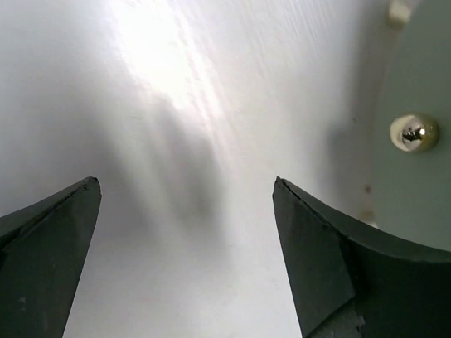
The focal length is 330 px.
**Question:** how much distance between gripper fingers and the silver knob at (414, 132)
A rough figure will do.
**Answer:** 5 inches.

